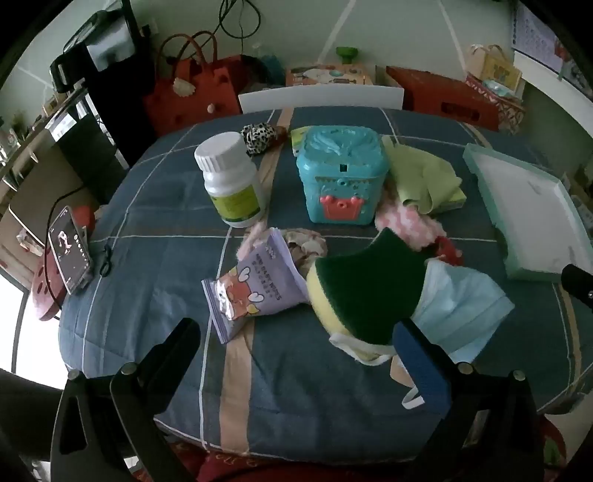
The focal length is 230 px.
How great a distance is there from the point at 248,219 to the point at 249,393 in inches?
7.01

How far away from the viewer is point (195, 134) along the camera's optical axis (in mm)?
417

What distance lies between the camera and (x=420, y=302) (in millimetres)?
144

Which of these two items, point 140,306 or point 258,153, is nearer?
point 140,306

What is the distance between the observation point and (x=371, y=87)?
402 mm

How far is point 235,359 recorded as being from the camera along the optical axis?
179 millimetres

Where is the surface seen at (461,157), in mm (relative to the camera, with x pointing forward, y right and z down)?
(287, 285, -167)

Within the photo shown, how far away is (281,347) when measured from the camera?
0.180 meters

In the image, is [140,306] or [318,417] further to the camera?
[140,306]

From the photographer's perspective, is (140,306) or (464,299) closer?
(464,299)

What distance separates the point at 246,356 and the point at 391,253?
14.7cm

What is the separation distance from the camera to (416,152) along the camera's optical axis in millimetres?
253

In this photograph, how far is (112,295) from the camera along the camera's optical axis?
0.737 feet

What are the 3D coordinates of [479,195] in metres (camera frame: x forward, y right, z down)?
(0.239, 0.263, -0.085)

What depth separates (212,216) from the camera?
10.80 inches

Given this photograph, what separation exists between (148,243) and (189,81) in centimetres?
46.1

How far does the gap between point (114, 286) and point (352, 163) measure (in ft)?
1.041

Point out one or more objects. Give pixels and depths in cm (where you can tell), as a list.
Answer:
- purple wipes pack [256, 289]: 17.4 cm
- green cloth [423, 178]: 21.1 cm
- green-and-yellow sponge [365, 293]: 14.2 cm
- leopard-print scrunchie [259, 135]: 29.1 cm
- light blue face mask [463, 312]: 10.8 cm
- phone [69, 248]
